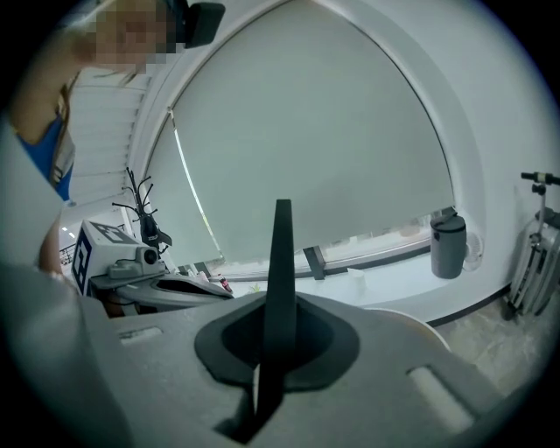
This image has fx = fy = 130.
the spot at pixel (x=243, y=291) distance from viewpoint = 1.200m
the spot at pixel (x=215, y=142) range from camera = 0.903m
the spot at pixel (x=401, y=258) distance from lens = 0.671m
the spot at pixel (x=285, y=171)/the spot at pixel (x=335, y=158) closer to camera = the spot at pixel (x=335, y=158)
the spot at pixel (x=261, y=106) distance from viewpoint = 0.680m
the spot at pixel (x=235, y=185) camera range = 0.936m
